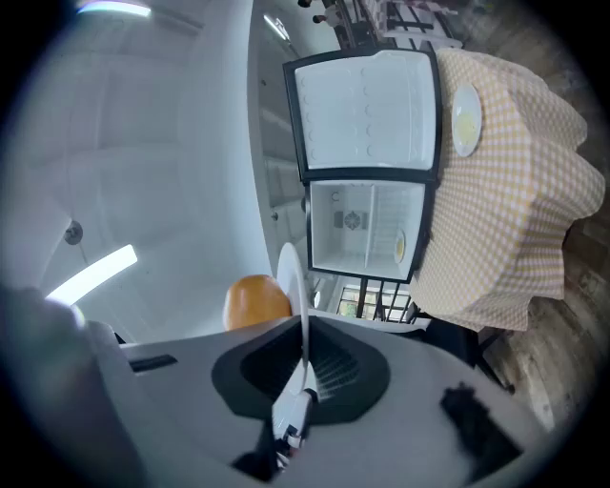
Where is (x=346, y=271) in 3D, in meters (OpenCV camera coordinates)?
(0.175, 0.122, 0.601)

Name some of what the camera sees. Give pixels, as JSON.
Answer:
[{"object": "plate", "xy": [294, 285]}, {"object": "bun", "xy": [256, 301]}]

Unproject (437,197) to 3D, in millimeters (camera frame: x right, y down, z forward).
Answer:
(431, -147, 362)

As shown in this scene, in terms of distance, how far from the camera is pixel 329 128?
35.7 centimetres

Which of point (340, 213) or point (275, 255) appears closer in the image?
point (340, 213)

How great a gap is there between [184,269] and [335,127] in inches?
104.34

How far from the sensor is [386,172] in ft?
1.24

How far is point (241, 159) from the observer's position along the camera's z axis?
1430 mm

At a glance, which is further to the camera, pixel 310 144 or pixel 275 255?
pixel 275 255

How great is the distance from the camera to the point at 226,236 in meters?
2.06

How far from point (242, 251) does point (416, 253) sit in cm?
206.4

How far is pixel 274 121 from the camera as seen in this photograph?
328.0 cm

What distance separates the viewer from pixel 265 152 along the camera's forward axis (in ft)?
10.79

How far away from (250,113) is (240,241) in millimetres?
1618

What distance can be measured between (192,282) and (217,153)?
6.667ft

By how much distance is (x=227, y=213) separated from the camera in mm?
1868

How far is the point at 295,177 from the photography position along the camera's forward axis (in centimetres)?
479.1

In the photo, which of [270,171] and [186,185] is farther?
[270,171]
